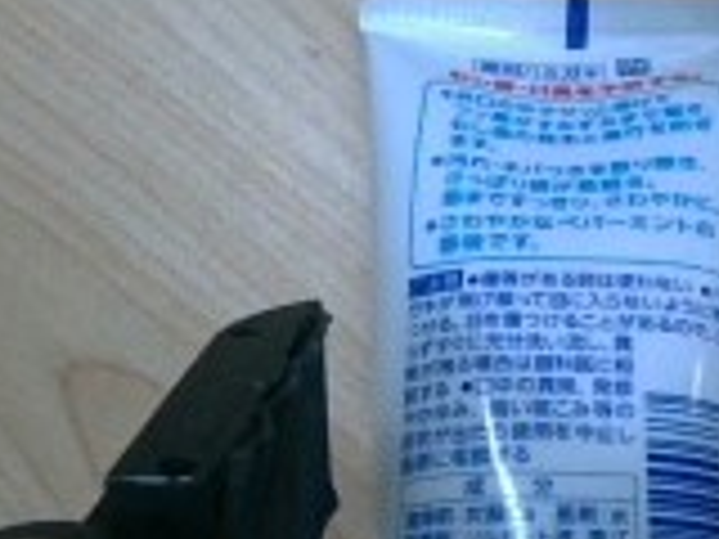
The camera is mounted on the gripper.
The toothpaste tube @ (572,424) and point (528,33) sit about 63 mm from each other.
Point (590,514) and point (69,271) sit about 89 mm from each other.
Point (442,69) and point (685,24) sit about 35 mm from each other.
Point (689,74) and point (563,78) sit about 17 mm from each other.
The toothpaste tube @ (572,424) sits 104 mm from the camera.
From the lens, point (563,78) is about 135 mm away.
The z-distance from the camera to point (685,24) is 136 mm.
The distance from the camera to point (689,74) is 131 mm.
